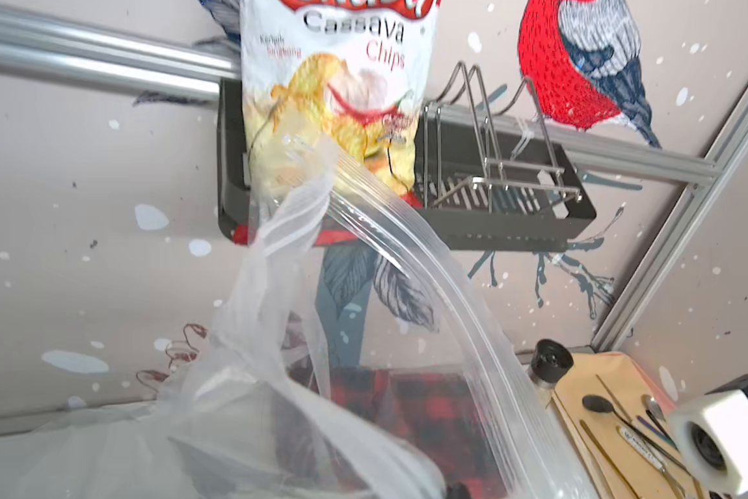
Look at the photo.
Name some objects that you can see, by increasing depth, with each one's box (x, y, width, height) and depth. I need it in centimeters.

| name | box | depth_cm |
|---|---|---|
| metal wire rack | [416, 62, 167, 152] | 49.7 |
| black pepper grinder | [529, 339, 45, 64] | 68.5 |

